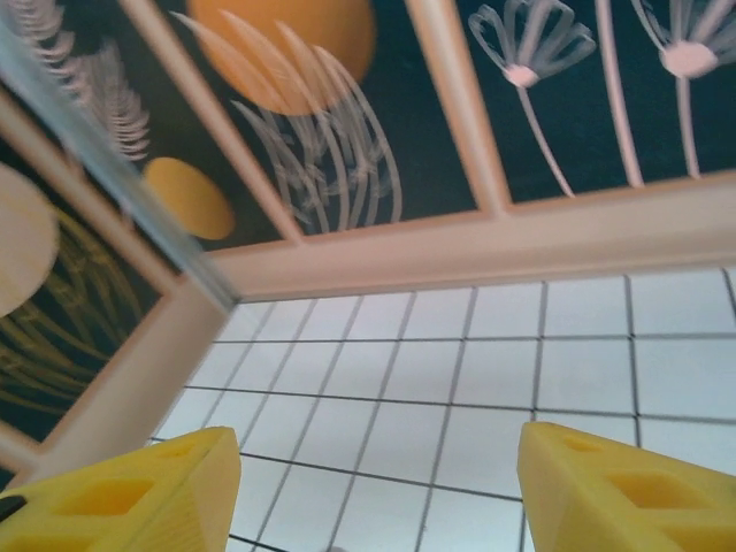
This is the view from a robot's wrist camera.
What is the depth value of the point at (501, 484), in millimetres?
463 mm

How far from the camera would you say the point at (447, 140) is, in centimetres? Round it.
56 cm

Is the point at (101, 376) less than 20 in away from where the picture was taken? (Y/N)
N

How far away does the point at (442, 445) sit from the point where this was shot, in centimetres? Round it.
52 cm

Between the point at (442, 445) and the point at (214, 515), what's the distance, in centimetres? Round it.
48 cm

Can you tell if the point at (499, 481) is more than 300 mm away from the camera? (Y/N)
Y

